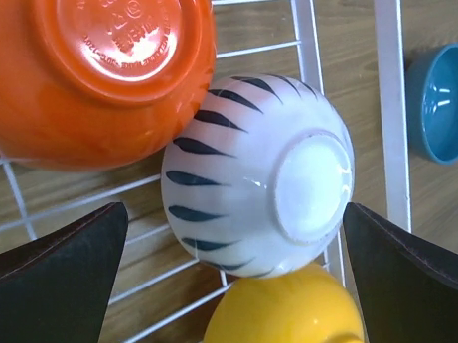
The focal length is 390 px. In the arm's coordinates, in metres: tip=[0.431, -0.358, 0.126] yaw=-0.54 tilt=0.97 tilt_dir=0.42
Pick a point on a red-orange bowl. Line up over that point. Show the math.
Red-orange bowl: at (78, 30)
Going straight down, the gripper lands at: (188, 197)
Error right in the image ≈ -0.052 m
Error up in the image ≈ 0.062 m
Image right, in the arm's axes = (cos(yaw), sin(yaw)) = (cos(-0.54), sin(-0.54)) = (0.858, -0.514)
Image up, in the arm's axes = (-sin(yaw), cos(yaw)) = (0.514, 0.858)
Move = error right × image right + error up × image up = -0.052 × (0.858, -0.514) + 0.062 × (0.514, 0.858) = (-0.013, 0.080) m
New position = tip + move = (0.431, -0.358) + (-0.013, 0.080) = (0.418, -0.278) m
Distance to move = √((-0.013)² + 0.080²) = 0.081 m
Lined up already (within 0.02 m)? 0.081 ≥ 0.02, so no
